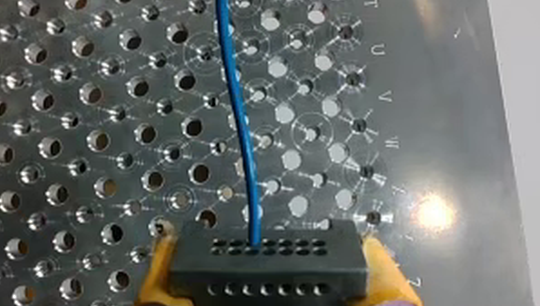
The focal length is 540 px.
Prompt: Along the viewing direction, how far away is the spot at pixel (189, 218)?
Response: 22.8 cm, roughly.

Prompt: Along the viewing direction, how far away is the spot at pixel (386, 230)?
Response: 23.0 cm, roughly.

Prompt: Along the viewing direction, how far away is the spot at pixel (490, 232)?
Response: 23.1 cm, roughly.

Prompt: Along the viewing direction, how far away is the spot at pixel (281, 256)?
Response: 11.4 cm, roughly.

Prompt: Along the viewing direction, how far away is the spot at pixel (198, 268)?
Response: 11.0 cm, roughly.

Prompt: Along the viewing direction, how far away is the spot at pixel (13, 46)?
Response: 23.1 cm, roughly.

